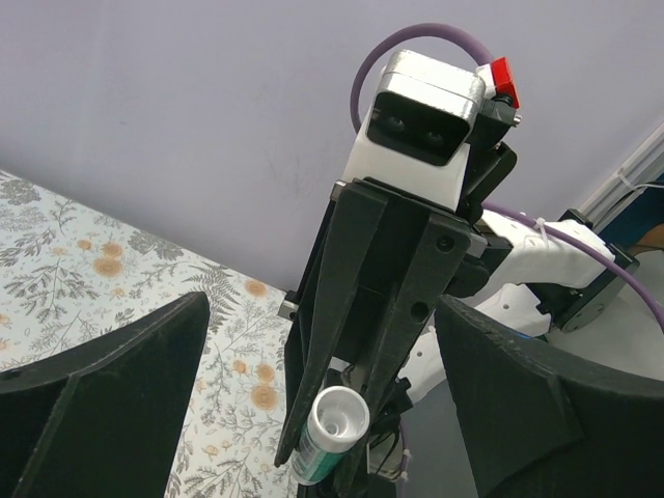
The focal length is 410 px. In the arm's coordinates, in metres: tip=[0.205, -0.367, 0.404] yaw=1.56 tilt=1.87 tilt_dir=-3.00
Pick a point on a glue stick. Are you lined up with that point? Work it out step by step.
Glue stick: pixel (337, 422)
Going straight down, the gripper lands: below the picture
Gap right in the picture ≈ 0.019 m
Gap up in the picture ≈ -0.027 m (measured in the arm's xy plane; from this camera angle, the point appears above the landing spot)
Picture right, in the arm's axes = (cos(yaw), sin(yaw)) = (cos(1.56), sin(1.56)) = (0.011, 1.000)
Picture up, in the arm's axes = (-sin(yaw), cos(yaw)) = (-1.000, 0.011)
Move = gap right × picture right + gap up × picture up = 0.019 × (0.011, 1.000) + (-0.027) × (-1.000, 0.011) = (0.027, 0.019) m
Target = tip + move = (0.205, -0.367) + (0.027, 0.019) = (0.232, -0.348) m
Distance to move = √(0.027² + 0.019²) = 0.033 m
Lined up (within 0.02 m)? 0.033 ≥ 0.02, so no
